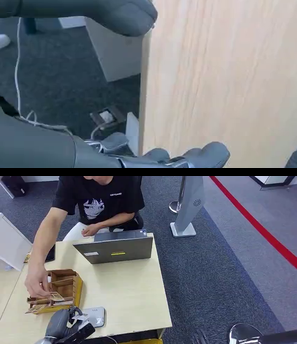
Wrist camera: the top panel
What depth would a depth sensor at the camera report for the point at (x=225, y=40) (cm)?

34.2 cm

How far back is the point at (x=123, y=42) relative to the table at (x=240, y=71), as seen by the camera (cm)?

86.4 cm

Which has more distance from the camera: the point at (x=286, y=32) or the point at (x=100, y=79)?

the point at (x=100, y=79)

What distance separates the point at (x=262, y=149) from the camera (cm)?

64.1 cm

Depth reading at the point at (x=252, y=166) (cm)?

66.8 cm

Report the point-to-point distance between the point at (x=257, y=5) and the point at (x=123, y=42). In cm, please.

96.6 cm

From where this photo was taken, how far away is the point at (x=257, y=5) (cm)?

34.0 cm

